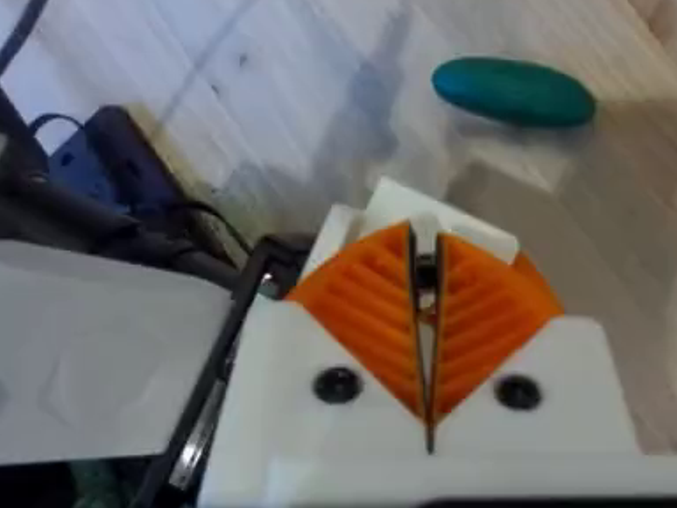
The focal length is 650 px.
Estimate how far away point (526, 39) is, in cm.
36.6
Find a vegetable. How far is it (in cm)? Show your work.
Position in the image: (513, 89)
Edge pixels: (430, 78), (594, 105)
Apparent size = √((594 - 430)² + (105 - 78)²) = 166 px
Real size ≈ 9.0 cm
Distance = focal length · real size / apparent size = 650 · 9.0 / 166 = 35.2 cm
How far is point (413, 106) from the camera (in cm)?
38.5
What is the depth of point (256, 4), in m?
0.40
